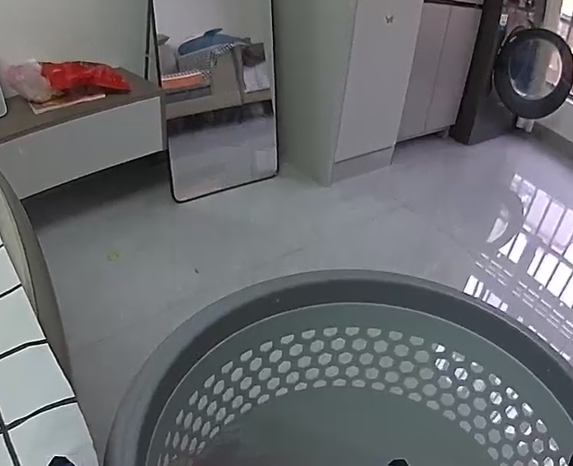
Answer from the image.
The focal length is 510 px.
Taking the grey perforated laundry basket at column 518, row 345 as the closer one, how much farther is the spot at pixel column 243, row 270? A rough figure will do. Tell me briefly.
Around 109 centimeters, I think.

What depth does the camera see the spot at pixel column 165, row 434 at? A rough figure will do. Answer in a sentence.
That's 23 centimeters.

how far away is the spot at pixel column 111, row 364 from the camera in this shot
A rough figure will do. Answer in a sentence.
Its depth is about 105 centimeters.

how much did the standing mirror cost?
can't tell from the photo

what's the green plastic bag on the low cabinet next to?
There's no green bag there; the bright plastic bag on the low cabinet is red, and it's next to a pale, see-through one.

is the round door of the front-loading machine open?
Yes, its round door is swung open.

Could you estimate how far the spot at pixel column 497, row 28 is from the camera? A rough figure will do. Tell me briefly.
Depth: 196 centimeters.

